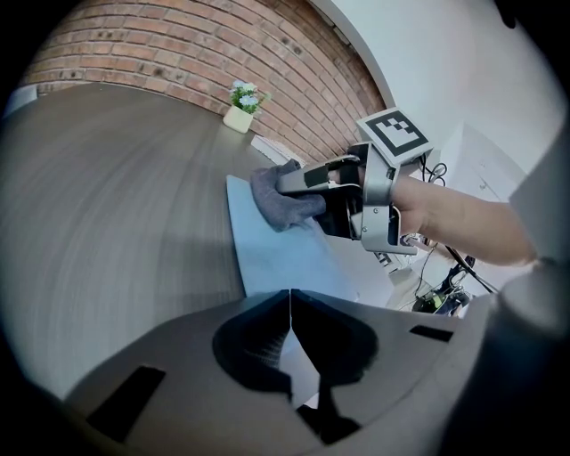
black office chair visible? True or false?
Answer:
False
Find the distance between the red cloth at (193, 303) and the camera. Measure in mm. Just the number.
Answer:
Not in view
